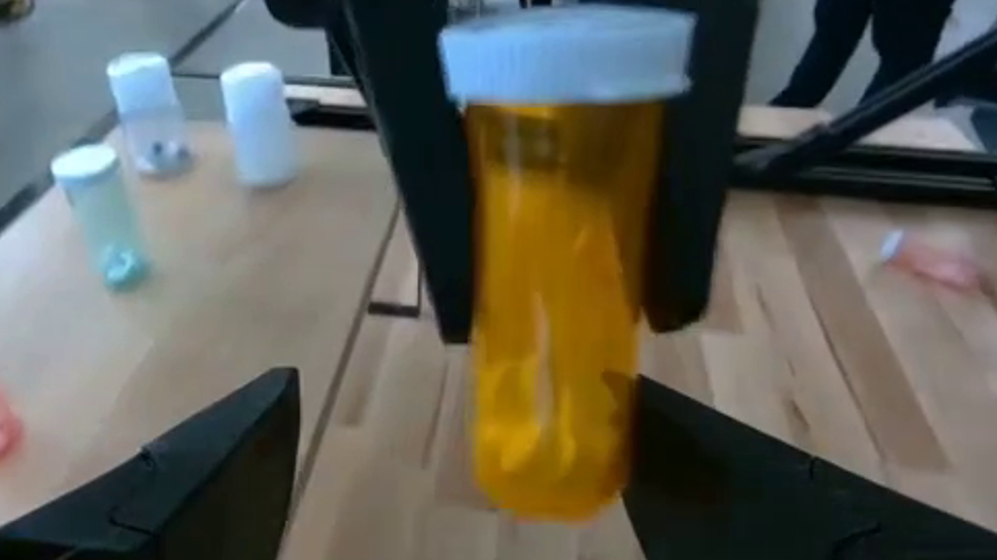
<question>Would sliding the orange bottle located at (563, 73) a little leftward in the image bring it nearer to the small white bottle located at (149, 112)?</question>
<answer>yes</answer>
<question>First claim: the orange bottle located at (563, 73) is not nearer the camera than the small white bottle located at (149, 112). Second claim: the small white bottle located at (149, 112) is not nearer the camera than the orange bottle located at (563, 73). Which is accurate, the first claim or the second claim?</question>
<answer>the second claim</answer>
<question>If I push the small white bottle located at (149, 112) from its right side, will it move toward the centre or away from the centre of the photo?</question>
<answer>away from the centre</answer>
